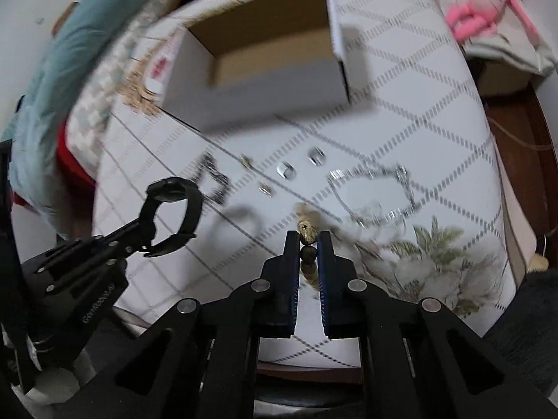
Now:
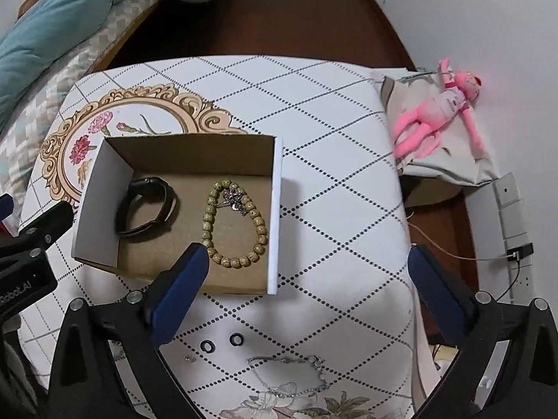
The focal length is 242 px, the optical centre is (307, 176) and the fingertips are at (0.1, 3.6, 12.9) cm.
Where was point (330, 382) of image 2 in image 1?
[418, 202]
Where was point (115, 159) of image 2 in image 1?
[195, 45]
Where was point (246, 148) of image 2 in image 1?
out of view
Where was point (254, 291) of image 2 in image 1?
[329, 105]
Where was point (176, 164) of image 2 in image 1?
[246, 36]
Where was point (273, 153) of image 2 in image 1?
out of view
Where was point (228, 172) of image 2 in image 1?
[290, 30]
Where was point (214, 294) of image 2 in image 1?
[290, 116]
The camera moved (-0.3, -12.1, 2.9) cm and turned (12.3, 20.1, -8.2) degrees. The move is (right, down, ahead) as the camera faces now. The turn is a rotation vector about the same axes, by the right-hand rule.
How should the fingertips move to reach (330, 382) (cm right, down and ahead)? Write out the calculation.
Match in image 1: (418, 202)
Lens distortion: too large to triangulate
Depth by eye ≈ 16.4 cm
Right of the camera ≈ 2.2 cm
Down from the camera ≈ 19.2 cm
Offset = (right, down, depth) − fingertips = (2.2, 19.2, 16.4) − (0.1, 3.6, 12.9) = (2.1, 15.6, 3.5) cm
Would the fingertips close on that exact spot? no
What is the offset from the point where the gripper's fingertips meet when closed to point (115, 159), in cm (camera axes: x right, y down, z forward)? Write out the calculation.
Match in image 1: (195, 45)
Lens distortion: too large to triangulate
Depth by eye ≈ 18.5 cm
Right of the camera ≈ -19.3 cm
Down from the camera ≈ -1.7 cm
Offset = (right, down, depth) − fingertips = (-19.3, -1.7, 18.5) − (0.1, 3.6, 12.9) = (-19.4, -5.3, 5.6) cm
Would the fingertips close on that exact spot? no
